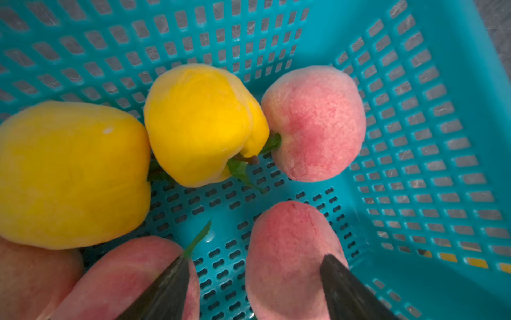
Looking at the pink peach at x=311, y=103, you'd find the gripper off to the left in this shot.
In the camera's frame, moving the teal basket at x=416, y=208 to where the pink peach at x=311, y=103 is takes 8.9 cm left, 6.4 cm up and 3.1 cm back.
